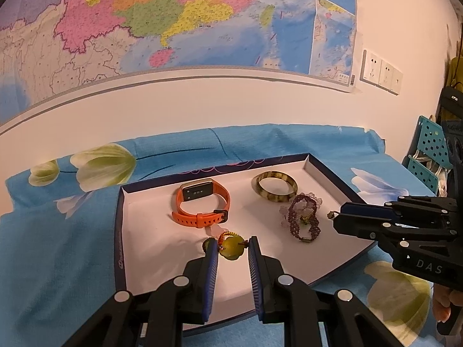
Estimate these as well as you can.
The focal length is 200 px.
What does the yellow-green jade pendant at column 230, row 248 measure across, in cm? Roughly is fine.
2 cm.

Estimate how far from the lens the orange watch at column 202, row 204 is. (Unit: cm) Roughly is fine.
25 cm.

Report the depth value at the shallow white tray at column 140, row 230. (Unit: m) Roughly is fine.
0.21 m.

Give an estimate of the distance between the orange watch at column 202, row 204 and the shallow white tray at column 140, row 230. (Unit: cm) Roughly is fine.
8 cm.

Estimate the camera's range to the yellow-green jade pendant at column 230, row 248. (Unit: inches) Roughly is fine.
5 in.

